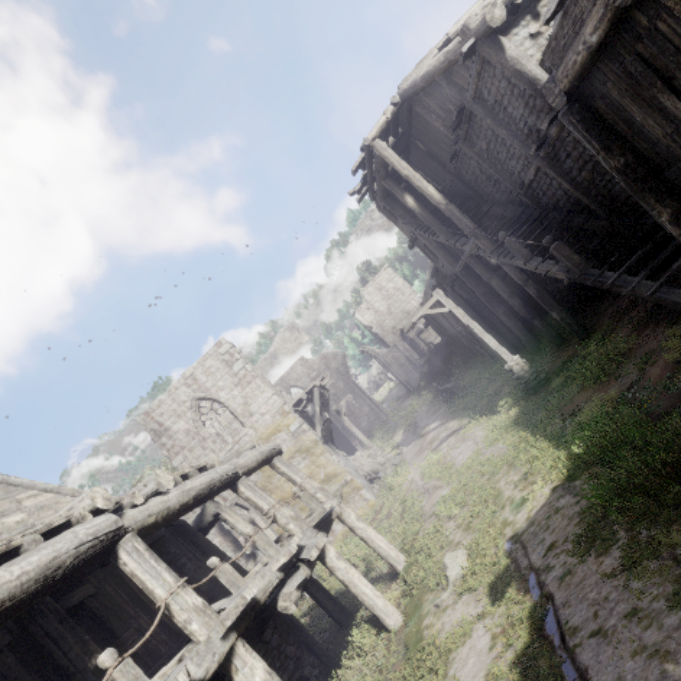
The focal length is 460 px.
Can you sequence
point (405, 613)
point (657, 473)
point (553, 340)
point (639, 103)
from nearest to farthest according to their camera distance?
point (657, 473) → point (639, 103) → point (405, 613) → point (553, 340)

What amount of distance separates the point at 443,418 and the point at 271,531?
34.5ft

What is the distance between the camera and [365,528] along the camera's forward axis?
41.1 ft

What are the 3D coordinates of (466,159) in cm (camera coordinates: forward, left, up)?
(1764, -474, 684)

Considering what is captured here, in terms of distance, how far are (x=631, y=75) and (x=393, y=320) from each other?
40.7 m

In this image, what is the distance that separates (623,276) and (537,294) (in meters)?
4.26

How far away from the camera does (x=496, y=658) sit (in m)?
5.85

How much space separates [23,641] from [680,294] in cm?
1374

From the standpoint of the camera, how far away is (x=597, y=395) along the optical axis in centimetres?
1095

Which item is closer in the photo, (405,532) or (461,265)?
(405,532)

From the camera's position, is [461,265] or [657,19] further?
[461,265]

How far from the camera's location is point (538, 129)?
13.1 m

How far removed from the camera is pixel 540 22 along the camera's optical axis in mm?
11981

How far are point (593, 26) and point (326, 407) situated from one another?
21138 mm

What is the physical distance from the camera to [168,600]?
6.27 metres

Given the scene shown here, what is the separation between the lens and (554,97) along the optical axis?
843 cm

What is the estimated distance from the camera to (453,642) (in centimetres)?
684

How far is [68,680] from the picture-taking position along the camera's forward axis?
6.62m

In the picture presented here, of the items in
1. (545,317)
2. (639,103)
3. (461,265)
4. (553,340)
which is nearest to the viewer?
(639,103)

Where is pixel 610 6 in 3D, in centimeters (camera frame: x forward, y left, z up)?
(624, -359, 444)

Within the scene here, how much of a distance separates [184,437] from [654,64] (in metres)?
22.3

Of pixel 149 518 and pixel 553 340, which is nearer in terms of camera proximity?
pixel 149 518

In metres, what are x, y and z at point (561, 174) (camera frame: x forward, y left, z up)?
(13.59, -6.39, 4.82)
